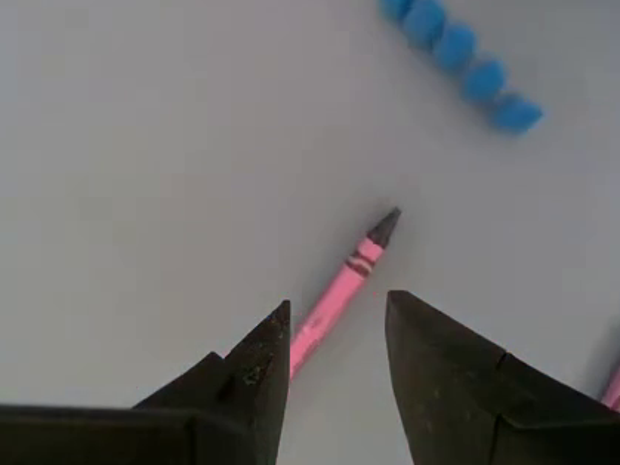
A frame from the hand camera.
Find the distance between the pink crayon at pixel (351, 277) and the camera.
6.3 in
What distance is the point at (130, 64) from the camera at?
6.4 in
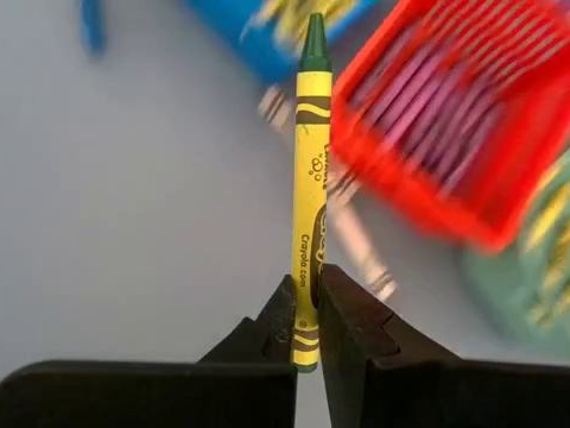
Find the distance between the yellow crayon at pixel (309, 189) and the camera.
3.7 in
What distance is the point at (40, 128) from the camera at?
7.4 in
